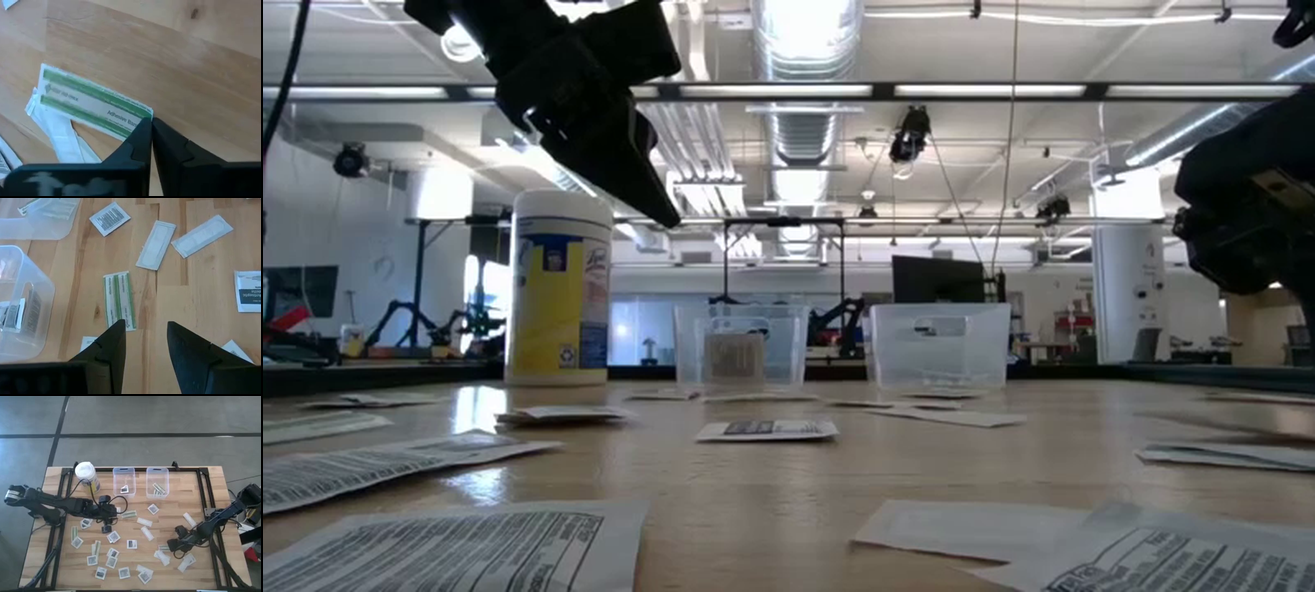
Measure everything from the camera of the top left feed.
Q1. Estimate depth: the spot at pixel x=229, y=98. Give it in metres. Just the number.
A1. 0.07

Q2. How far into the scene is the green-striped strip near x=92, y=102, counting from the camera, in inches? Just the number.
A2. 4

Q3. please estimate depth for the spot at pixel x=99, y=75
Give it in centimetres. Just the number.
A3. 9

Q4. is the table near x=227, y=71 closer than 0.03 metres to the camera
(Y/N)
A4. N

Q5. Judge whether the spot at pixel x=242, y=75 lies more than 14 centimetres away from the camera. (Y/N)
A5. N

